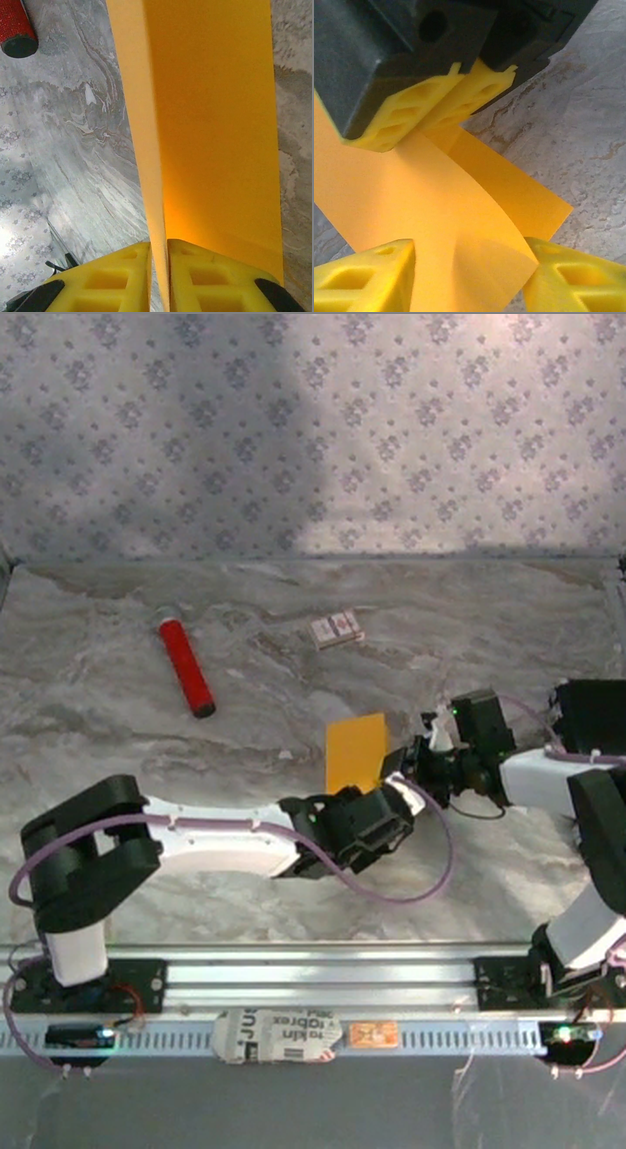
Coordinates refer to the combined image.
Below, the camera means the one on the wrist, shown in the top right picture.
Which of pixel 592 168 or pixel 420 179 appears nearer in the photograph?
pixel 420 179

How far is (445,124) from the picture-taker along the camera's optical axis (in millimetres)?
106

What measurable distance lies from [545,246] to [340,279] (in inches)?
2.40

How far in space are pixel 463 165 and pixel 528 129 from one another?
4.0 cm

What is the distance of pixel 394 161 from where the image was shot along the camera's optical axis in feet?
0.358

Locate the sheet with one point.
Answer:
[401, 188]

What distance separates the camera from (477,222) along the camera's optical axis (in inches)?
3.45

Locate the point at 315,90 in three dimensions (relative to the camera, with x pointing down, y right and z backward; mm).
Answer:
(-19, -45, -72)

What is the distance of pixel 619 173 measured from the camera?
0.118 meters

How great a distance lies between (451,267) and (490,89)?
2.63 inches

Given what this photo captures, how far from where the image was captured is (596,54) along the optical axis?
13.0 centimetres

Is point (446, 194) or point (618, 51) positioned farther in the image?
point (618, 51)

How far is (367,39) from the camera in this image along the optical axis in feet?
0.148

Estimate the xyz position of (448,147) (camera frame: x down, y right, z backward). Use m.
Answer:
(-0.005, -0.012, -0.146)

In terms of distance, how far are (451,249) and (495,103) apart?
0.082 m

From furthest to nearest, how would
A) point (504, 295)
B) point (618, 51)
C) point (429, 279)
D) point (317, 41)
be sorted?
point (618, 51)
point (429, 279)
point (504, 295)
point (317, 41)

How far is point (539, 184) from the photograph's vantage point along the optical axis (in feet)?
0.420

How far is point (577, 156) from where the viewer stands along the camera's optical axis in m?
0.125
